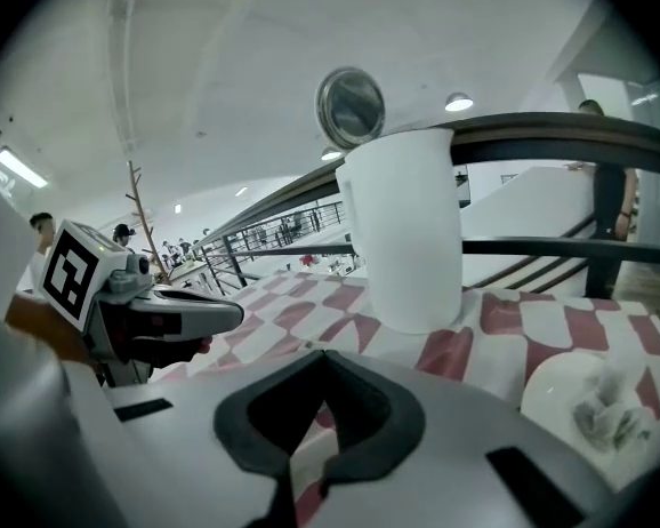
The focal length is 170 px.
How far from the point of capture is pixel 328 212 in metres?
5.852

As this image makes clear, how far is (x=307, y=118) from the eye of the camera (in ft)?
11.632

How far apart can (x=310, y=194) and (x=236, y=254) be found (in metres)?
0.931

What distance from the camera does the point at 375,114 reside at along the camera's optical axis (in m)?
0.220

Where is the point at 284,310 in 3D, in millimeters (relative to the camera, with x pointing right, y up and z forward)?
(-97, -100, 358)

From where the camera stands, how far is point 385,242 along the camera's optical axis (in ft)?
0.618

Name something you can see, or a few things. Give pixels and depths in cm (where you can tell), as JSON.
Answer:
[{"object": "kettle", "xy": [408, 230], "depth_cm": 16.9}, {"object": "tea bag", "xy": [605, 416]}, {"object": "plate", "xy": [555, 391]}]

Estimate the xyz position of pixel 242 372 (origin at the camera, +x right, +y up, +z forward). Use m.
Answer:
(-0.040, -0.050, 0.067)

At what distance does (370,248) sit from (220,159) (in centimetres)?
478.8

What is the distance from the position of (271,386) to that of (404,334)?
203mm

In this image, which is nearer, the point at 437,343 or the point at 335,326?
the point at 437,343

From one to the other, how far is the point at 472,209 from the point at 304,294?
1.762m

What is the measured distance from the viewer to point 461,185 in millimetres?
4695

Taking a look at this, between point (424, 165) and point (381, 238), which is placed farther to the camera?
point (381, 238)

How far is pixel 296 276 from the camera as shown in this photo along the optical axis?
1.750ft

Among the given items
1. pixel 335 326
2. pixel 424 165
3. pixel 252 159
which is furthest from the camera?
pixel 252 159

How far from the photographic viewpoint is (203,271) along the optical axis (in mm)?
1617

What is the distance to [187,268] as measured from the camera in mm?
1786
